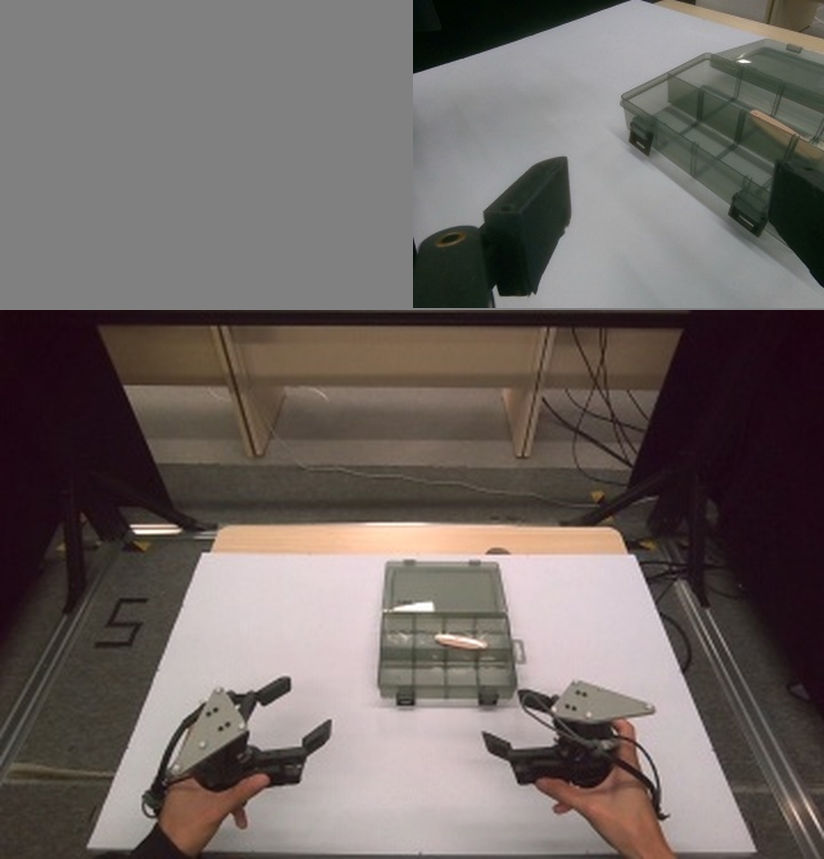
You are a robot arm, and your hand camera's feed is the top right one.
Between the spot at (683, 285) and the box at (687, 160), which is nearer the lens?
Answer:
the spot at (683, 285)
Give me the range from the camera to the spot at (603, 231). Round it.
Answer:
22cm
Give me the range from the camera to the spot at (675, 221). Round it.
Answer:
21cm
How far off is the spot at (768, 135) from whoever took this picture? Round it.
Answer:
23cm
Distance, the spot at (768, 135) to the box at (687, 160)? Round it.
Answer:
7cm
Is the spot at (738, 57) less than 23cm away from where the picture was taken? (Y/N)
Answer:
N
